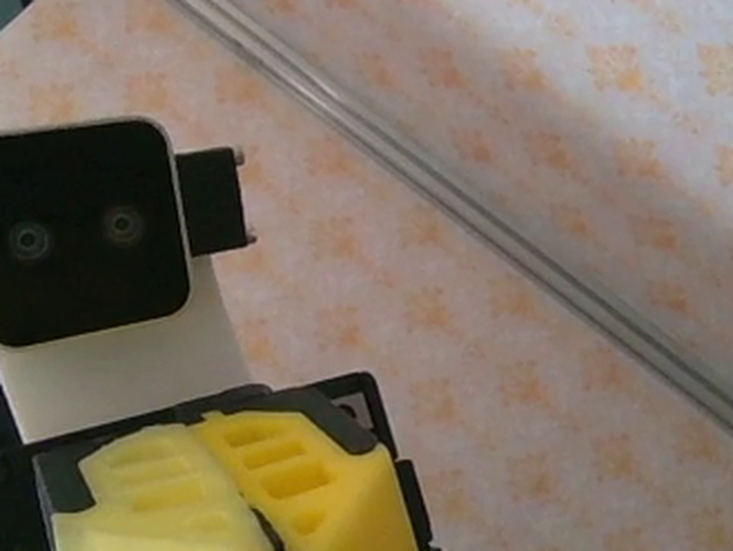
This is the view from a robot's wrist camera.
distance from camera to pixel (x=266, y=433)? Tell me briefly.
About 15.2 centimetres from the camera.
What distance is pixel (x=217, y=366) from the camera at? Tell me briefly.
About 18.9 centimetres.
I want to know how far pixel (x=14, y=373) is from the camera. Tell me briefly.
Depth: 17.4 centimetres.
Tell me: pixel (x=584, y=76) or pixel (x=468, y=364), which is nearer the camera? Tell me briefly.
Pixel (x=584, y=76) is nearer.
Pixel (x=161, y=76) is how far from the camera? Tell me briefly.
Pixel (x=161, y=76) sits about 92.3 centimetres away.
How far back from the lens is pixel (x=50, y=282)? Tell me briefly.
17.3 centimetres, roughly.
